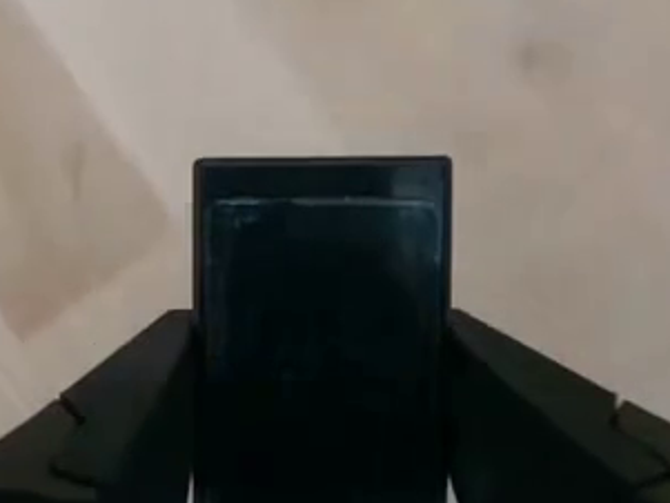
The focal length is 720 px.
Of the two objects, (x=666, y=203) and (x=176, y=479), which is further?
(x=666, y=203)

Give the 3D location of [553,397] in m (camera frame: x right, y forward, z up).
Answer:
(0.023, 0.080, -0.015)

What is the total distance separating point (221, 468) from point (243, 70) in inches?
4.43

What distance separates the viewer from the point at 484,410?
88 millimetres

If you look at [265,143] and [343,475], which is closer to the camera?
[343,475]

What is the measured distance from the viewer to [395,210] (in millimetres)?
99

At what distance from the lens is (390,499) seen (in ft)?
0.325

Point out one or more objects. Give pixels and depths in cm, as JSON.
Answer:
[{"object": "black rectangular block", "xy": [323, 290], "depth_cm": 9.8}]

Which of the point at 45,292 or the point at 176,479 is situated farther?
the point at 45,292

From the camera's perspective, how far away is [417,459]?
0.325ft

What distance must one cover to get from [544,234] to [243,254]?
0.110 meters

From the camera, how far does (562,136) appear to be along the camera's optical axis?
0.188m

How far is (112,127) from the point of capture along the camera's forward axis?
17.6cm

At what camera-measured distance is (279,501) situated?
0.321ft

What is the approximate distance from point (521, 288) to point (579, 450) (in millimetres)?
119

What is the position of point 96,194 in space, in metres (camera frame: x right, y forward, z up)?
(-0.060, 0.175, 0.014)

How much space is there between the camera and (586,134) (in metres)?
0.189

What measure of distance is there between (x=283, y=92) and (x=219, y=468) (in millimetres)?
109
